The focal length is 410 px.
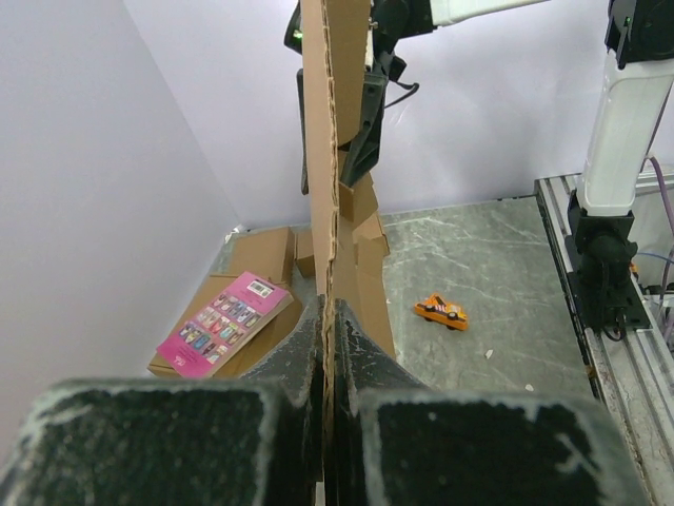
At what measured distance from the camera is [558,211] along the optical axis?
2.536 feet

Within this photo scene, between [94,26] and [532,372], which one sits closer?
[532,372]

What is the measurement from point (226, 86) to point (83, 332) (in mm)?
536

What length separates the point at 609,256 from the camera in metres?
0.541

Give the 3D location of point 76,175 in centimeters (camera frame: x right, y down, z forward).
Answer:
(-41.8, -12.9, 65.8)

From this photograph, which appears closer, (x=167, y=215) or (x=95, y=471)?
(x=95, y=471)

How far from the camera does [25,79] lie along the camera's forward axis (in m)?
0.586

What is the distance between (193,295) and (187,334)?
26.9 cm

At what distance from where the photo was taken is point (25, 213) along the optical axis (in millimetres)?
580

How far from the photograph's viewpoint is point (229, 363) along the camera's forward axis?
620 millimetres

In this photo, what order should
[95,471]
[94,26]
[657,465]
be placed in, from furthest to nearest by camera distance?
1. [94,26]
2. [657,465]
3. [95,471]

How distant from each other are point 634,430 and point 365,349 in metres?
0.534

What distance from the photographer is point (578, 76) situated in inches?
28.04

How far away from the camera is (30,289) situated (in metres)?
0.582

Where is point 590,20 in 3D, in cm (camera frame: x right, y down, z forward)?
(40.8, -37.7, 65.4)

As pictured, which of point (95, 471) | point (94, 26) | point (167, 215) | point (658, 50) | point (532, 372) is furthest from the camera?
point (167, 215)

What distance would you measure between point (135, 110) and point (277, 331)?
0.502 m

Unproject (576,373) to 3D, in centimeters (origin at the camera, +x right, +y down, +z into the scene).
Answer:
(31.7, 15.5, 53.8)

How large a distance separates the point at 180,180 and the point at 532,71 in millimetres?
721

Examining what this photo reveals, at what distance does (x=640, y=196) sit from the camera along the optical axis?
0.778m

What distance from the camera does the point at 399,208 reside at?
0.967 m

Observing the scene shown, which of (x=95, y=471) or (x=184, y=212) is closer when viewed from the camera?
(x=95, y=471)

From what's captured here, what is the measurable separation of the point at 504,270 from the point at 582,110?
33.8 cm
